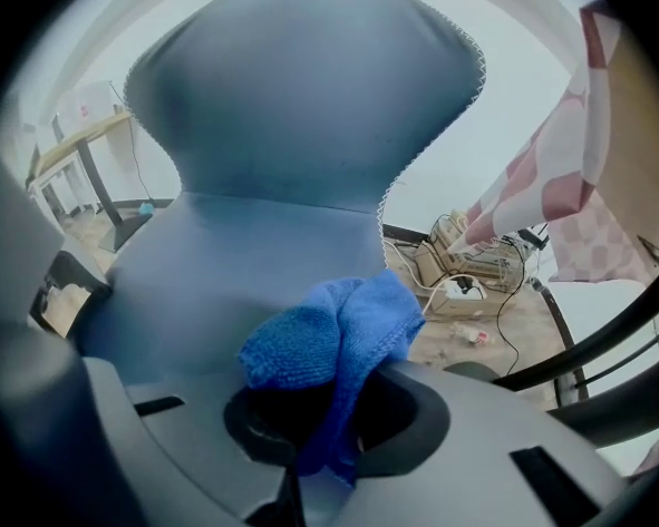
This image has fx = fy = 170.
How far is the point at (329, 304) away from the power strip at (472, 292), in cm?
71.7 cm
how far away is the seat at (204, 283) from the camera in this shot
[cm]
14.4 cm
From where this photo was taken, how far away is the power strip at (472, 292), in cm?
53.2 cm
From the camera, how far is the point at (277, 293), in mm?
147 mm
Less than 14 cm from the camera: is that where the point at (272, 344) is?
yes
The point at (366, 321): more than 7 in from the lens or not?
no
